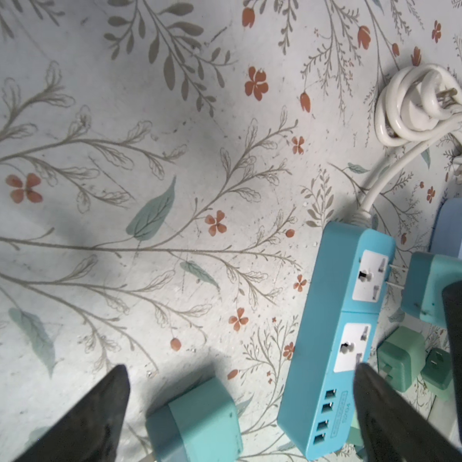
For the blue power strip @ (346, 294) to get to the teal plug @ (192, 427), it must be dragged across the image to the left.
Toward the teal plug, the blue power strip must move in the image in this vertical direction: down.
